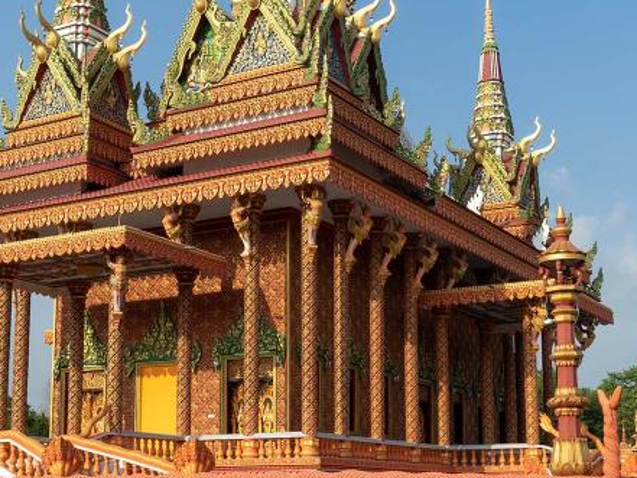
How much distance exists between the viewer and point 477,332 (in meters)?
27.3

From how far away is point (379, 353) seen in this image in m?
19.9

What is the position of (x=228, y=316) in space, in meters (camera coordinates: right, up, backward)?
(-1.53, -1.33, -20.55)

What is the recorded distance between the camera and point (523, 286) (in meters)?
21.9

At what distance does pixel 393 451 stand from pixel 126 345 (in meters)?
5.18

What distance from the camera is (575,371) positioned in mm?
10003

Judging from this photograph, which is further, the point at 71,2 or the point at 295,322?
the point at 71,2

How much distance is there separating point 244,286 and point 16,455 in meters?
5.87

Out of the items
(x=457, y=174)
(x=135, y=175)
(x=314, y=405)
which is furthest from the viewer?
(x=457, y=174)

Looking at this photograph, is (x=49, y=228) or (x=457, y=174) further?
(x=457, y=174)

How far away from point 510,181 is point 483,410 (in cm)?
618

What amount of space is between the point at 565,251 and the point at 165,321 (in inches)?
468

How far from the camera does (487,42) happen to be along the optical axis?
34.4 metres

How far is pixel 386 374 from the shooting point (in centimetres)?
2141

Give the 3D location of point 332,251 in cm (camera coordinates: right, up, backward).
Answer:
(24, -22, -2019)

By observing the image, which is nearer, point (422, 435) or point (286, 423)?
point (286, 423)

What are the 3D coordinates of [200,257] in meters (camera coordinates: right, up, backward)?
(-1.89, -0.30, -19.20)

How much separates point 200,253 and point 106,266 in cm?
185

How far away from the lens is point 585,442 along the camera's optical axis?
10.2m

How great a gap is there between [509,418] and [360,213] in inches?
431

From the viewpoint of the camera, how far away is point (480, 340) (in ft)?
89.9

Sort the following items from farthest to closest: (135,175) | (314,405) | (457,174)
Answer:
1. (457,174)
2. (135,175)
3. (314,405)

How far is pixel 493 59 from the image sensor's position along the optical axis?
1342 inches
